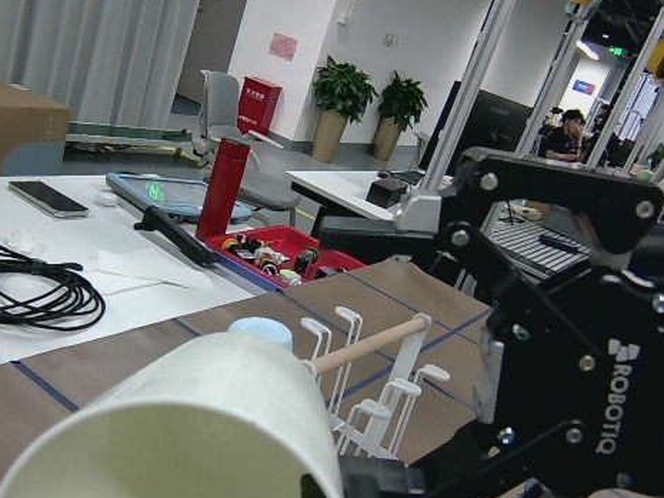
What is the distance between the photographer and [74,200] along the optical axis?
1371mm

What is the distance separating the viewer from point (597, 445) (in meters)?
0.209

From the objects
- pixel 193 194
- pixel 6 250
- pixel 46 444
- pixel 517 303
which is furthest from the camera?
pixel 193 194

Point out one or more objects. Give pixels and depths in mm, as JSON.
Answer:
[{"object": "cup", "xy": [167, 491], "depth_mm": 191}]

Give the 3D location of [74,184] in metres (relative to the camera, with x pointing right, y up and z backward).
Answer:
(-0.573, 0.143, -1.457)

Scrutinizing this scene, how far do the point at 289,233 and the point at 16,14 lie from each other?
2.915 meters

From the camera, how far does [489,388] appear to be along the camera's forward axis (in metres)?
0.211

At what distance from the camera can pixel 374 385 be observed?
88.6 centimetres

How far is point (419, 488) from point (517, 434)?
0.133 feet

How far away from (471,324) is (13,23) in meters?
3.395

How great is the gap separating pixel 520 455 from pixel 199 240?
3.993ft

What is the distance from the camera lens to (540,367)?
206mm

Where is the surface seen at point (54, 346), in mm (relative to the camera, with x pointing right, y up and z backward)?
(-368, -129, -858)

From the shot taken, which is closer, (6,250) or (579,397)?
(579,397)

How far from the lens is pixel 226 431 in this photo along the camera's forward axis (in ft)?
0.672

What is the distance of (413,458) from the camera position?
2.490 feet

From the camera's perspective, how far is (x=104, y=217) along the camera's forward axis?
4.377ft
